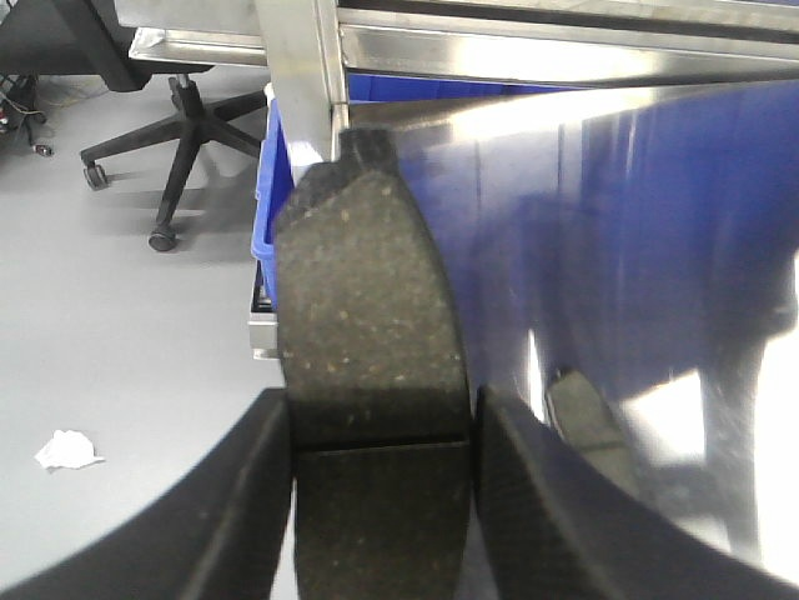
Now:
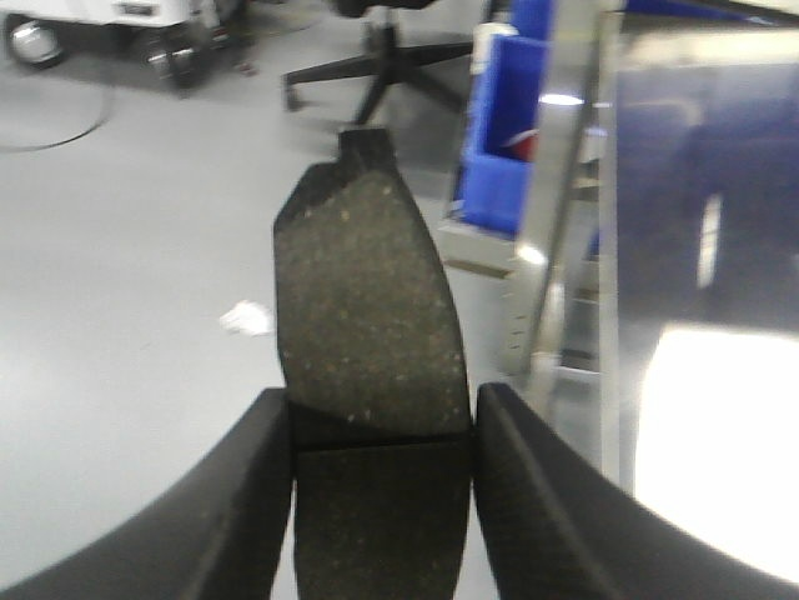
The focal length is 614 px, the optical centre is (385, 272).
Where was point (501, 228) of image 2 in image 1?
hidden
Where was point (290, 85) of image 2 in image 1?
[92, 161]
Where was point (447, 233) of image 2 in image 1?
[258, 325]
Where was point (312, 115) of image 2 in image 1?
[122, 190]
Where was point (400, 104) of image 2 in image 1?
[217, 162]
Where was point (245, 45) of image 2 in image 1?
[36, 122]
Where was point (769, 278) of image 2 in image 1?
hidden
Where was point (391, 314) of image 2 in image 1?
moved
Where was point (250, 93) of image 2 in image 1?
[47, 176]
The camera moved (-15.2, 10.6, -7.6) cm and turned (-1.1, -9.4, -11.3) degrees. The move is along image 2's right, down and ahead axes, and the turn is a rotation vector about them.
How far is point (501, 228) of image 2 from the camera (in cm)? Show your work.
Match in image 1: hidden, so can't triangulate
Depth: about 102.4 cm
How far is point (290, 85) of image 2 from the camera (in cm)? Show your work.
Match in image 1: (92, 161)
Lens distortion: small
Without the rotation = (92, 161) rotated by (1.1, 9.4, 11.3) degrees = (232, 113)
Parallax in x = 232 - 290 = -58 px
Pixels from centre = 232 - 385 = -153 px
Depth = (focal length * move right - pixels from centre * move ahead) / parallax = (614 * (-15.2) - (-153) * (-7.6)) / (-58) = (-9332.8 - 1162.8) / (-58) = -10495.6 / (-58) = 181.0 cm
